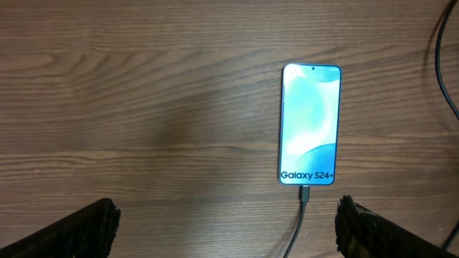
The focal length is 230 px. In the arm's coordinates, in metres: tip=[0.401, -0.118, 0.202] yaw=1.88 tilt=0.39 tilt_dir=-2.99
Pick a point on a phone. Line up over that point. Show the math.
Phone: at (311, 81)
Going straight down, the gripper lands at: (218, 142)
Error right in the image ≈ 0.117 m
Error up in the image ≈ 0.081 m
Image right, in the arm's axes = (cos(yaw), sin(yaw)) = (cos(1.88), sin(1.88)) = (-0.304, 0.953)
Image up, in the arm's axes = (-sin(yaw), cos(yaw)) = (-0.953, -0.304)
Move = error right × image right + error up × image up = 0.117 × (-0.304, 0.953) + 0.081 × (-0.953, -0.304) = (-0.113, 0.087) m
Goal = tip + move = (0.401, -0.118) + (-0.113, 0.087) = (0.288, -0.031) m
Distance to move = √((-0.113)² + 0.087²) = 0.143 m
Lined up to begin with (within 0.02 m)? 0.143 ≥ 0.02, so no
